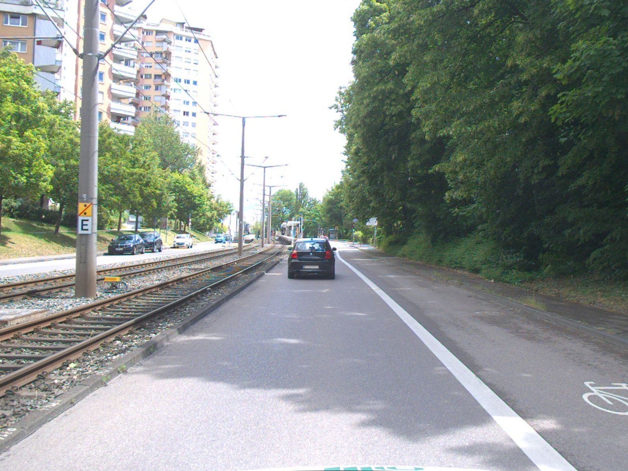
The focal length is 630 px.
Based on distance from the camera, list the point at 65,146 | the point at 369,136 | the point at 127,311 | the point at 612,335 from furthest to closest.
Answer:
the point at 65,146
the point at 369,136
the point at 127,311
the point at 612,335

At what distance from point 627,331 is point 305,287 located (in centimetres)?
1067

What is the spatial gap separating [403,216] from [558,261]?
3599 cm

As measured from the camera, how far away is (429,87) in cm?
1634

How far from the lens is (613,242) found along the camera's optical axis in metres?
16.3

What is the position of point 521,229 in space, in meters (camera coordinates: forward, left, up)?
(20.26, -6.71, 0.19)

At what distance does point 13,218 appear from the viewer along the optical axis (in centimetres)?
5436

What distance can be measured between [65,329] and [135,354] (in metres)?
3.72

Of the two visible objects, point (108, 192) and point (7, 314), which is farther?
point (108, 192)

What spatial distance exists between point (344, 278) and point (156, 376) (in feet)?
53.9

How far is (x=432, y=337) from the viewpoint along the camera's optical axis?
9634 mm

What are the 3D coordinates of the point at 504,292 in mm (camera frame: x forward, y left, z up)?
(16400, -4992, -1411)

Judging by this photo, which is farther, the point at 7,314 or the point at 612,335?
the point at 7,314

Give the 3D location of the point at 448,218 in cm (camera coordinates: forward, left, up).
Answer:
(2947, -632, 77)

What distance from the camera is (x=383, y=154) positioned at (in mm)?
31243

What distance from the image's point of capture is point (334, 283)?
67.4 ft

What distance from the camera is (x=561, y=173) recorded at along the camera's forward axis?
18.4 meters

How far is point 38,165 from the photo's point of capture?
124 ft

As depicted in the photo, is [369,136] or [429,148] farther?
[429,148]

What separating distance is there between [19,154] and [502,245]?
77.5 ft

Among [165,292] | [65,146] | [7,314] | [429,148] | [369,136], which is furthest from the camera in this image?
[65,146]

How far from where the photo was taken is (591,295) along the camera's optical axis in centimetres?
1428

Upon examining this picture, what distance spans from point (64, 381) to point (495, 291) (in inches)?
474
